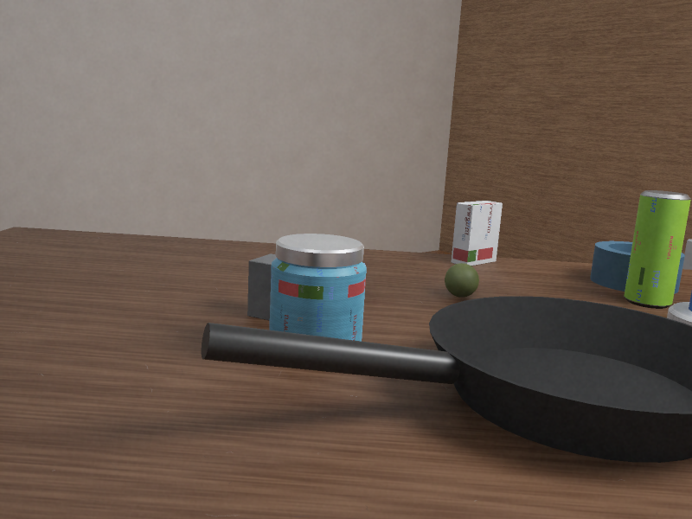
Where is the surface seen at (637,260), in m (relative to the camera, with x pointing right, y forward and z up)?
(0.343, 0.749, -0.002)

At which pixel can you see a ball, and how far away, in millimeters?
(461,279), 726 millimeters

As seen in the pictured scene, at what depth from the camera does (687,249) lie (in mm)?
1916

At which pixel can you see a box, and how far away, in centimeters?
(476,232), 90.4 centimeters

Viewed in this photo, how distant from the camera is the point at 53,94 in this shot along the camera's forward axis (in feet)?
8.491

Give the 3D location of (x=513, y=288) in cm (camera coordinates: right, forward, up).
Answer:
(21.1, 80.2, -3.7)

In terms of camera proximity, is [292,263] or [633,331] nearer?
[292,263]

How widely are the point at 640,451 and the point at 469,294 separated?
0.358 metres

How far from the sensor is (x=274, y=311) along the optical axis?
51.9cm

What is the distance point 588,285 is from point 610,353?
0.290 metres

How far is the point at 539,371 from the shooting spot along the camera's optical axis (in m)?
0.524

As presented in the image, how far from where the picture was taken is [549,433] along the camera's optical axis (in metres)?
0.401

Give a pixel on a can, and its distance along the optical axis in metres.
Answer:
(656, 248), 0.730 metres

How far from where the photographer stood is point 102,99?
2.717 m

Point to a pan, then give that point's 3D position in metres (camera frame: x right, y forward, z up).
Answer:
(528, 355), at (0.160, 0.558, -0.085)

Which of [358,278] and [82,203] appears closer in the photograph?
[358,278]

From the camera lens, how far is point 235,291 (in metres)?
0.715

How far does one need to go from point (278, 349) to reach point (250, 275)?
0.813ft

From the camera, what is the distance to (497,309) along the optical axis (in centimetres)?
58.1

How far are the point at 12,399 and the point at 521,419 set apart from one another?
0.339 m

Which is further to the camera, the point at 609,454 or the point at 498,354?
the point at 498,354
